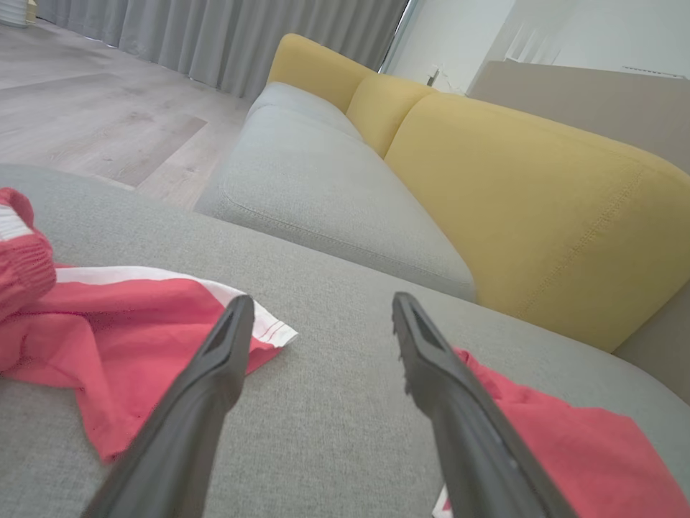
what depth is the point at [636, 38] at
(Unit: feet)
4.4 feet

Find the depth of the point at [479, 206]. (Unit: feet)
2.9 feet

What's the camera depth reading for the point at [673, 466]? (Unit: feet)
1.2 feet

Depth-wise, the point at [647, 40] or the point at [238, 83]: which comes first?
The point at [647, 40]

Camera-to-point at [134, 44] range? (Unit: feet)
10.0 feet

